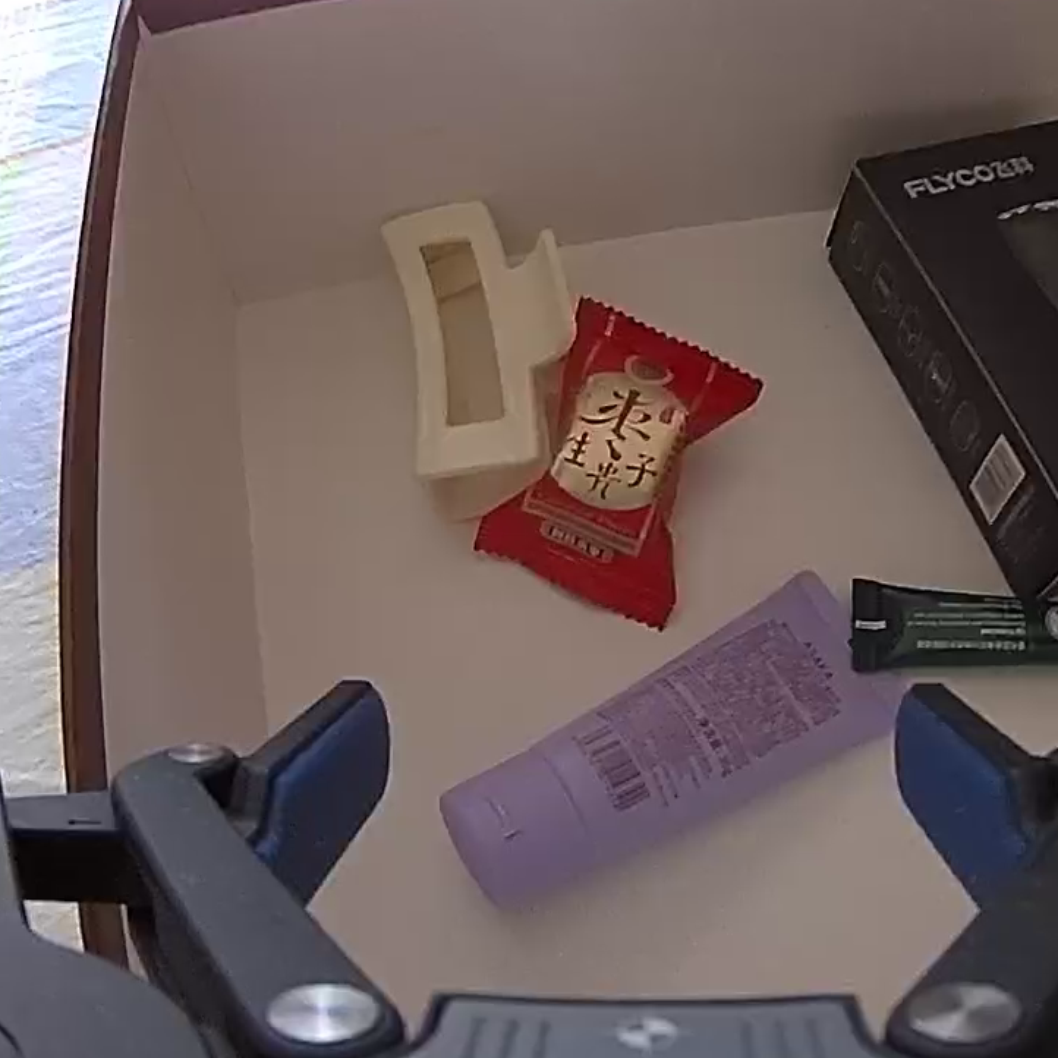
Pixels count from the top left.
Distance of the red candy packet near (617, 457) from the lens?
The depth is 10.3 in.
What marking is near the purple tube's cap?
There is a barcode printed near the cap.
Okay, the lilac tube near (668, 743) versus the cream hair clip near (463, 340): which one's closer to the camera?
That would be the lilac tube.
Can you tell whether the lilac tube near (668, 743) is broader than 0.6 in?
Yep
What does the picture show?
A gripper is poised over a pale-lined box or drawer holding a cream claw-like clip, a red wrapped packet, a purple tube, a dark green tube and a black box.
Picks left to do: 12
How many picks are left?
There are 12 picks left.
